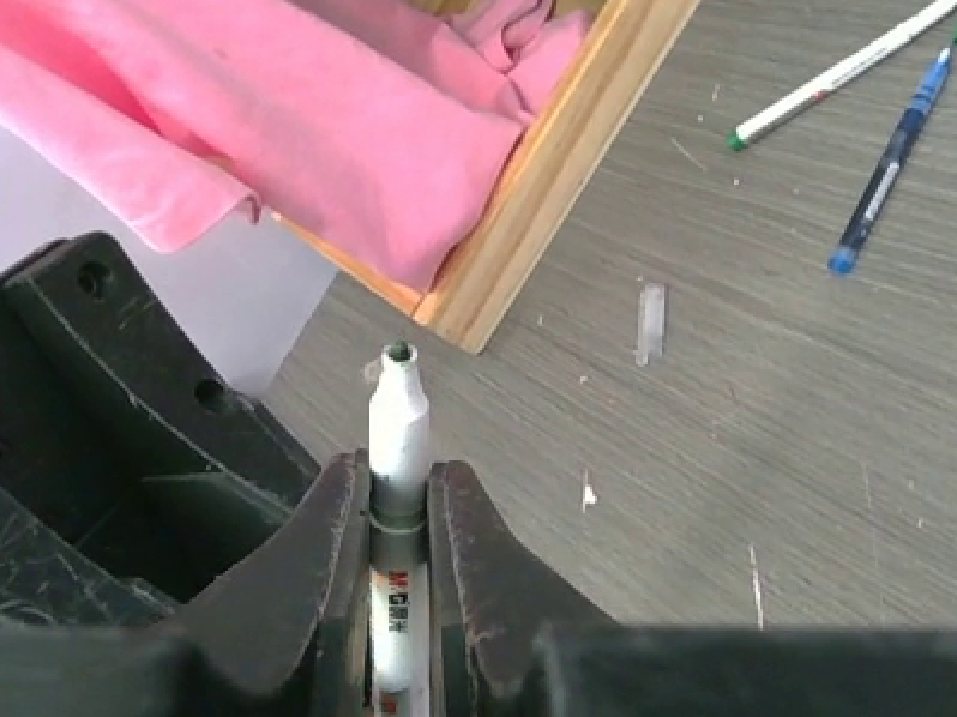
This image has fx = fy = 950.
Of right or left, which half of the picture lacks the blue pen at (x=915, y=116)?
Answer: Left
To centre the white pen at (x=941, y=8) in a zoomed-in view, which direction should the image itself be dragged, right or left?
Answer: Left
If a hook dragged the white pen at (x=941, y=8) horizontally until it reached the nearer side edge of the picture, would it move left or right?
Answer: Right
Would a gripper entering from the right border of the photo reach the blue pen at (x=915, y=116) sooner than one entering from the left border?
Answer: Yes
